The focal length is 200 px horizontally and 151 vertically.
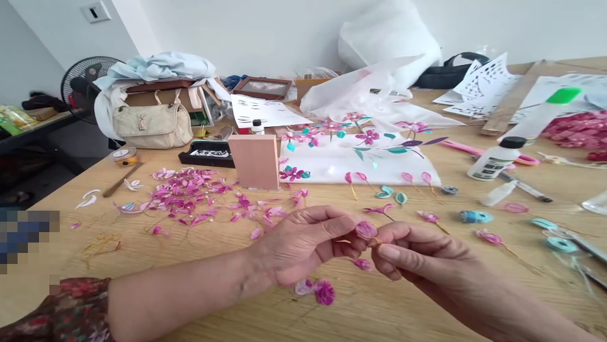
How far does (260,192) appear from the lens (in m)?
0.396

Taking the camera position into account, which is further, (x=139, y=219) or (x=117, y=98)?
(x=117, y=98)

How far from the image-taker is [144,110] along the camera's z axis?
0.454 meters

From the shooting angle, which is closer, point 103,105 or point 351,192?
point 351,192

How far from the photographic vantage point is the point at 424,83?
916mm

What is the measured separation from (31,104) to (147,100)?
1.237m

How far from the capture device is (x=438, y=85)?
90.9 cm

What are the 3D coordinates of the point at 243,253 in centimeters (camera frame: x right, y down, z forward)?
(-5.8, 10.8, 19.9)

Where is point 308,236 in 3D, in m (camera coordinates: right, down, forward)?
(0.002, 0.079, 0.205)

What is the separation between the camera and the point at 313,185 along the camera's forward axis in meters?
0.419

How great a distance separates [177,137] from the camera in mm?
511

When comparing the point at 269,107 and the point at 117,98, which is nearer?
the point at 117,98

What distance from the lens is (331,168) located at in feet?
1.427

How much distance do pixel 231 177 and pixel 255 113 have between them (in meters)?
0.341

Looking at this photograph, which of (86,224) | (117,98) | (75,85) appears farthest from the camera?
(75,85)

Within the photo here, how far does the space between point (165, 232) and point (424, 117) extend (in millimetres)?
718

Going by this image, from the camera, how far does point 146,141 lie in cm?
49.2

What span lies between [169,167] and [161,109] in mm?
220

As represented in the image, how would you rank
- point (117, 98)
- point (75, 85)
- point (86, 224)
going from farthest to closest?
point (75, 85) → point (117, 98) → point (86, 224)

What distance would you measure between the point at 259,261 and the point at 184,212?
22.4cm

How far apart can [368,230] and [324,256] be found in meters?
0.065

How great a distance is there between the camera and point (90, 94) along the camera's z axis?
0.668m

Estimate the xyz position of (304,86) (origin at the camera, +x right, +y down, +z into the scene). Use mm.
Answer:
(2, -408, 753)
